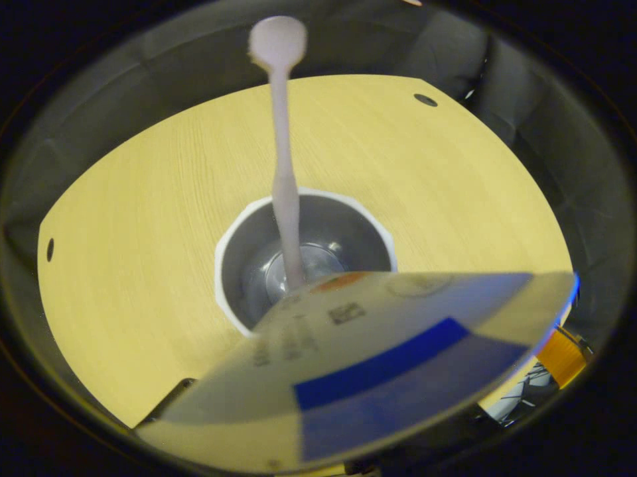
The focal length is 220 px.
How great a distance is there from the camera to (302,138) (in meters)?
0.23

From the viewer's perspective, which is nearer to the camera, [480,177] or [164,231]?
[164,231]

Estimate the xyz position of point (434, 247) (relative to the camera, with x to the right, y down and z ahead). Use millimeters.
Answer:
(122, 10, 196)

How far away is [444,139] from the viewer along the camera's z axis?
0.25 meters

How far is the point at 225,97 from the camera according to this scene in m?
0.25

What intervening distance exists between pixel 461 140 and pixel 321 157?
262 mm

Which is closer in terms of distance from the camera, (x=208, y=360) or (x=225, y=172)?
(x=208, y=360)

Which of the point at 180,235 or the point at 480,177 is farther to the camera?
the point at 480,177

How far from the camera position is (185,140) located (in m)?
0.22

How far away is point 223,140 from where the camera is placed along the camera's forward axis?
21.9cm

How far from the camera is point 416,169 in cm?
22.5

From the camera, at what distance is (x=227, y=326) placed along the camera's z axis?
0.16 metres

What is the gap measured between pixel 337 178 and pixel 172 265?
0.19 metres

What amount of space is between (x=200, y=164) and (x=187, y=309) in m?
0.18

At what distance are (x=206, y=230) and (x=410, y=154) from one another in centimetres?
25.9

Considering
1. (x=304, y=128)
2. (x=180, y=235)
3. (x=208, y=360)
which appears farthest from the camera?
(x=304, y=128)

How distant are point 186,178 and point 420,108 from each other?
0.39 m

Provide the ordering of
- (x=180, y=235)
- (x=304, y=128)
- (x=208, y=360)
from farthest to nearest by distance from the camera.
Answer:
(x=304, y=128) > (x=180, y=235) > (x=208, y=360)

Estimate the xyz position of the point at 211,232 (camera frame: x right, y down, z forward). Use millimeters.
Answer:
(-101, -6, 180)

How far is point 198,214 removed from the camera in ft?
0.61

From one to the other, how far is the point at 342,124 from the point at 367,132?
36 millimetres

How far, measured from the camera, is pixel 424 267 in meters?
0.19

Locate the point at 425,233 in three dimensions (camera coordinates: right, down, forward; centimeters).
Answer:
(11.2, -0.6, 19.9)
